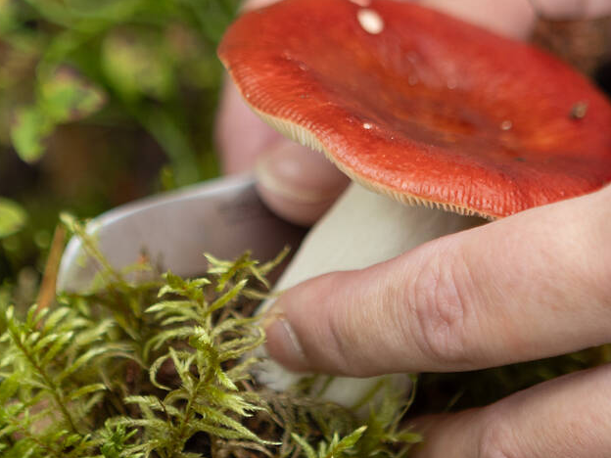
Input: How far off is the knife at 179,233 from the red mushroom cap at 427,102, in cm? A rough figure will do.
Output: I'd say 6 cm.
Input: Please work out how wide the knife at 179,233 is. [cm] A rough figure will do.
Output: My estimate is 2 cm.
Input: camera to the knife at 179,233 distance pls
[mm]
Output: Depth: 257 mm.
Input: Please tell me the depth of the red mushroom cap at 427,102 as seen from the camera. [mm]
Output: Approximately 238 mm.
